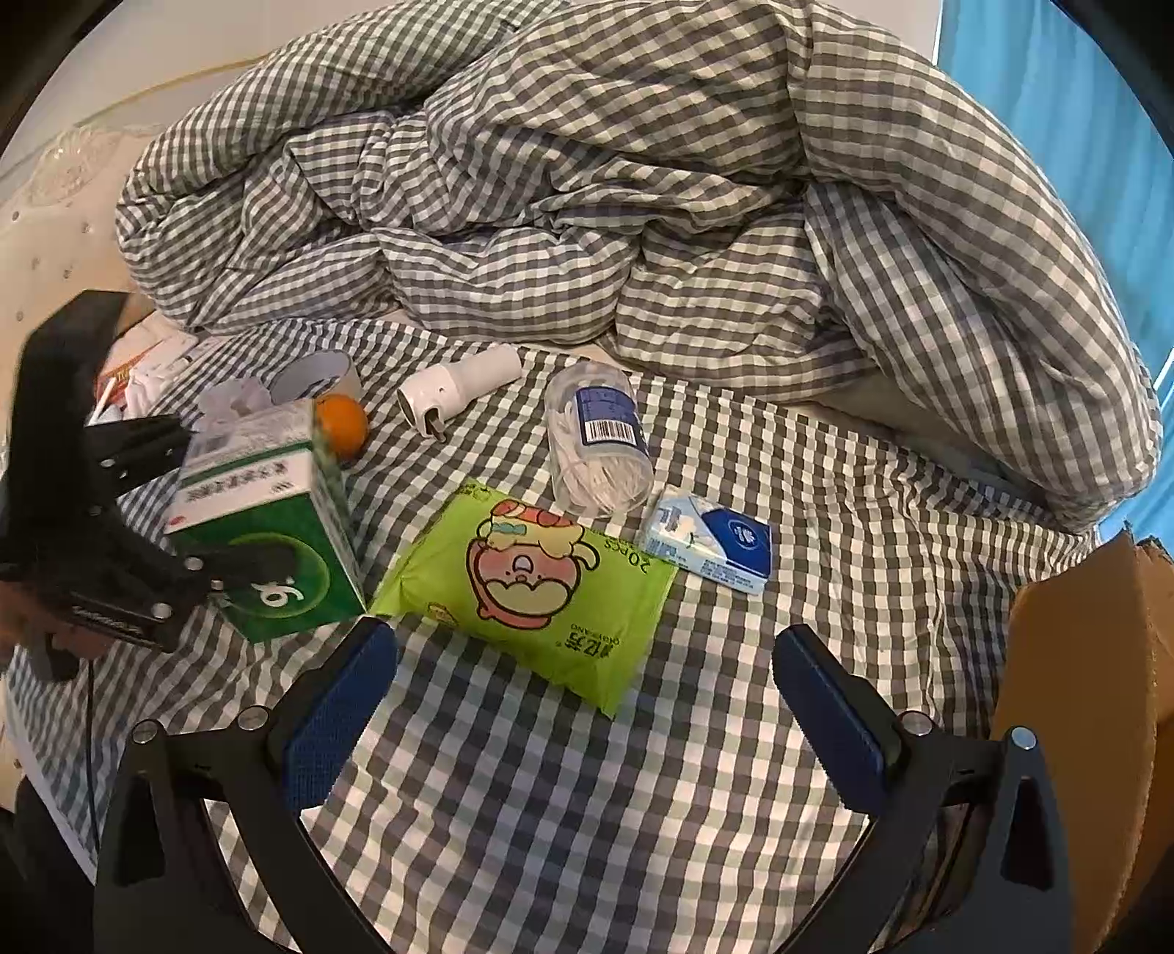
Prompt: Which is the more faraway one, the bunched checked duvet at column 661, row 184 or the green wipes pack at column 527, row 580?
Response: The bunched checked duvet

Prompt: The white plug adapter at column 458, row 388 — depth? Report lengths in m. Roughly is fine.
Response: 0.32 meters

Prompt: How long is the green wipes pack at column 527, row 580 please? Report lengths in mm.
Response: 130 millimeters

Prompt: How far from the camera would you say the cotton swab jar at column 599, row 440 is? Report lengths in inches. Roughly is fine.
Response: 10 inches

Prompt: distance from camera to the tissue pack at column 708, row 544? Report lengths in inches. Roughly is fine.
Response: 9 inches

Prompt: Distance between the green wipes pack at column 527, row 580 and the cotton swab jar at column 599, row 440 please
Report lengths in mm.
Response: 87 millimeters

